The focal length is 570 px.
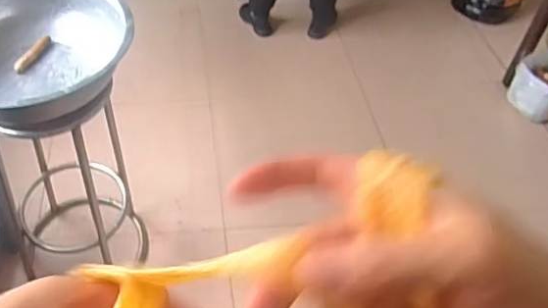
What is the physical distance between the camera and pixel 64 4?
4.145 feet

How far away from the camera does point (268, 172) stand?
0.278m

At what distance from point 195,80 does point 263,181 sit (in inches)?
81.48

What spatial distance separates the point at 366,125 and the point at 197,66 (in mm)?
721

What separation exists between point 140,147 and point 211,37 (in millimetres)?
762

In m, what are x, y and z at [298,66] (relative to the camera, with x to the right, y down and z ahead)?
(0.101, -0.380, 2.493)

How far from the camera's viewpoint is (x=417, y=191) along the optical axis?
0.834 ft

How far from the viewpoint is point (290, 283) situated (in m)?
0.233

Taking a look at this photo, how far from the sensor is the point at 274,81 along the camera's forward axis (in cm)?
242.1

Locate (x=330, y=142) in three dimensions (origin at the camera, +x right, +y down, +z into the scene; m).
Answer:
(0.204, -0.046, 2.206)

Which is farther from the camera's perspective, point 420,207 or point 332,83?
point 332,83

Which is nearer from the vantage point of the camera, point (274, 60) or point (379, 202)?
point (379, 202)

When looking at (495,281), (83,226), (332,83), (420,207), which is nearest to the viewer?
(495,281)

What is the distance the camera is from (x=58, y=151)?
1924mm

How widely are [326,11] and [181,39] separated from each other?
2.135 feet

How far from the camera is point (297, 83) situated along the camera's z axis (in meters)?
2.433

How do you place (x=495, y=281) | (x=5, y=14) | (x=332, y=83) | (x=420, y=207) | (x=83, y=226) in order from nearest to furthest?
(x=495, y=281)
(x=420, y=207)
(x=5, y=14)
(x=83, y=226)
(x=332, y=83)

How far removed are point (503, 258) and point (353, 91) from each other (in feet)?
7.348

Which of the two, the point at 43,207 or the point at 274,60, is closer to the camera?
the point at 43,207

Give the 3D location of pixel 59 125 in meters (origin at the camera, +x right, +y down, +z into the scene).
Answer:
(-0.471, -0.061, 1.208)

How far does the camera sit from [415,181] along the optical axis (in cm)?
25.6

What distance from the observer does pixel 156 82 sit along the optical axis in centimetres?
228.2

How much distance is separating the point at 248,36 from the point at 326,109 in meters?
0.510
